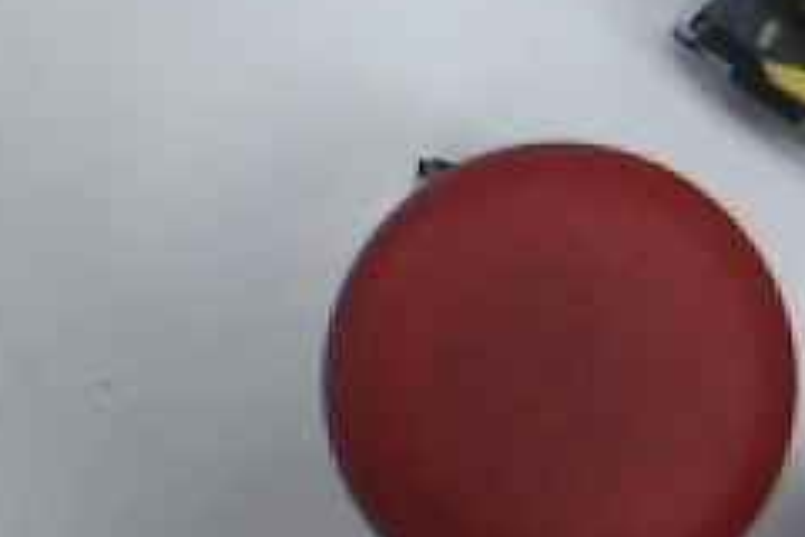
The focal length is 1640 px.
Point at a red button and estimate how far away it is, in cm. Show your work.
Location: (558, 370)
Edge pixels: (327, 380), (793, 380)
Size in pixels = 793 - 327 = 466 px
Real size ≈ 3.8 cm
Distance = focal length × real size / size in pixels = 1640 × 3.8 / 466 = 13.4 cm
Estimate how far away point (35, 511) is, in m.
0.196
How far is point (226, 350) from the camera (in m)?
0.199
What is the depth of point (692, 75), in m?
0.209
